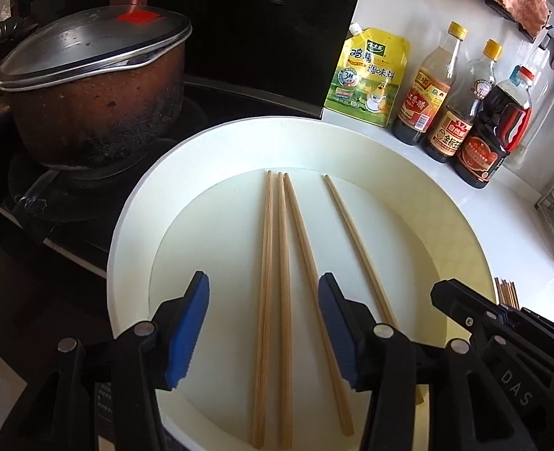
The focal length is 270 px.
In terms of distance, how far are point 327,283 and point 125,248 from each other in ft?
0.368

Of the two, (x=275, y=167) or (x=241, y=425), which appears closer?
(x=241, y=425)

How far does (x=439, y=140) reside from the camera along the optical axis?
0.414 metres

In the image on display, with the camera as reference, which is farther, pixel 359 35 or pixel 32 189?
pixel 359 35

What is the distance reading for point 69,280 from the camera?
18.0cm

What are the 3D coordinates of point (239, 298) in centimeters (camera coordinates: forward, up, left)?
(18.8, -5.2, 2.6)

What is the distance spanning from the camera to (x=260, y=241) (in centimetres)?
22.0

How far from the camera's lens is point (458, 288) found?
0.141 metres

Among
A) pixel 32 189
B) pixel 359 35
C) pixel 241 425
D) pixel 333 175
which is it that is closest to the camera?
pixel 241 425

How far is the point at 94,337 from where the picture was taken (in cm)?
16.1

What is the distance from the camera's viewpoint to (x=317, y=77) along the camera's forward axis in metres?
0.385

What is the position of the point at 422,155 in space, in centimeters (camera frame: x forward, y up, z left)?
(43.8, 12.5, -27.1)

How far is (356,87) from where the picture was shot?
0.418 meters

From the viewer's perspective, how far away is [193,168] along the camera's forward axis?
0.692 ft

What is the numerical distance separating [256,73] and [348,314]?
0.422 meters

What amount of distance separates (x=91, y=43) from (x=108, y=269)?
0.151 m

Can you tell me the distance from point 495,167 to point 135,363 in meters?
0.574

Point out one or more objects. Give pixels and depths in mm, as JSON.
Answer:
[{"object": "white round basin", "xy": [132, 223], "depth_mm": 150}, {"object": "yellow seasoning pouch", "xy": [368, 75], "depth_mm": 407}, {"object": "brown lidded pot", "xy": [97, 90], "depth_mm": 134}]
